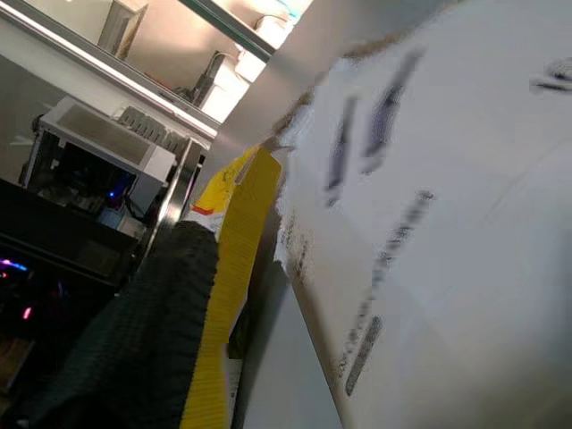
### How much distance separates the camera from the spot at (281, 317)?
Roughly 180mm.

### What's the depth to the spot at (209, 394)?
Roughly 169mm.

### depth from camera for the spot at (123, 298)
Roughly 68mm.

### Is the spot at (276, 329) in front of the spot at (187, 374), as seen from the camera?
No.

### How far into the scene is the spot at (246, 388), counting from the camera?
Roughly 179mm.

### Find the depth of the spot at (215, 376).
Roughly 174mm.

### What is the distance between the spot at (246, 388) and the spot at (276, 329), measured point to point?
Roughly 33mm.

